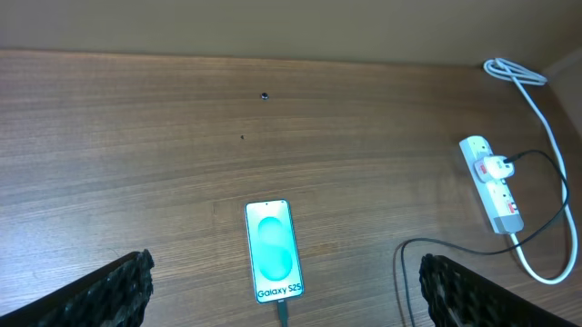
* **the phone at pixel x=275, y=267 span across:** 7.0 cm
